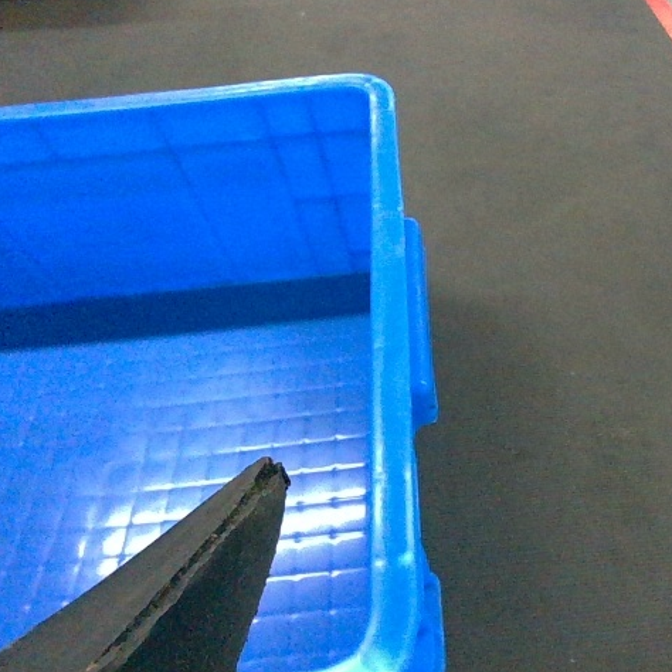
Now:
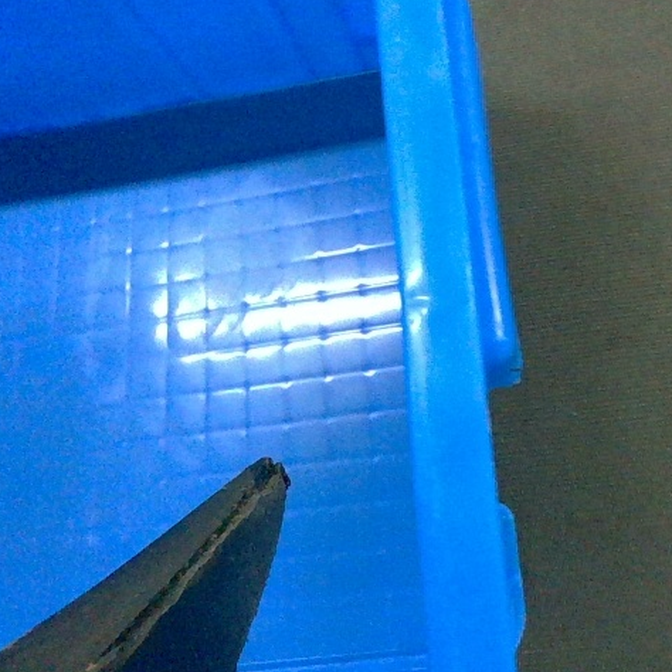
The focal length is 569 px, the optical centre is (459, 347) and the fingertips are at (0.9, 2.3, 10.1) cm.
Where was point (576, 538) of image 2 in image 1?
[489, 605]
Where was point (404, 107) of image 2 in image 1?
[380, 262]
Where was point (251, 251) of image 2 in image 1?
[254, 386]
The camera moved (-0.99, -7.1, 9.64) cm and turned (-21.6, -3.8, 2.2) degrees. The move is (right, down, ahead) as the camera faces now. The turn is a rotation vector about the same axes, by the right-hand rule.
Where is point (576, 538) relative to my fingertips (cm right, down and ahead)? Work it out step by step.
Match in image 1: (489, 605)
Lens distortion: small
Corrected for the turn = (489, 605) rotated by (21.6, 3.8, -2.2) degrees = (528, 374)
Parallax in y = 374 − 538 = -164 px
Pixels from centre = 374 − 347 = 27 px
Depth = (focal length × move down − pixels from centre × move ahead) / parallax = (569 × (-7.1) − 27 × 9.64) / (-164) = (-4039.9 − 260.28) / (-164) = -4300.18 / (-164) = 26.2 cm
Right of the camera = (x − centre x) × depth / focal length = (576 − 459) × 26.2 / 569 = 5.4 cm
Down from the camera = (y − centre y) × depth / focal length = (538 − 347) × 26.2 / 569 = 8.8 cm
Offset = (right, down, depth) − fingertips = (5.4, 8.8, 26.2) − (0.9, 2.3, 10.1) = (4.5, 6.5, 16.1) cm
Between the fingers? no
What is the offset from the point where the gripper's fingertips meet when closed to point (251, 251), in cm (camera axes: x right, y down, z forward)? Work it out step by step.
Match in image 1: (254, 386)
Lens distortion: small
Corrected for the turn = (254, 386) rotated by (21.6, 3.8, -2.2) degrees = (286, 175)
Parallax in y = 175 − 251 = -76 px
Pixels from centre = 175 − 347 = -172 px
Depth = (focal length × move down − pixels from centre × move ahead) / parallax = (569 × (-7.1) − (-172) × 9.64) / (-76) = (-4039.9 − (-1658.08)) / (-76) = -2381.82 / (-76) = 31.3 cm
Right of the camera = (x − centre x) × depth / focal length = (251 − 459) × 31.3 / 569 = -11.4 cm
Down from the camera = (y − centre y) × depth / focal length = (251 − 347) × 31.3 / 569 = -5.3 cm
Offset = (right, down, depth) − fingertips = (-11.4, -5.3, 31.3) − (0.9, 2.3, 10.1) = (-12.3, -7.6, 21.2) cm
Between the fingers? no
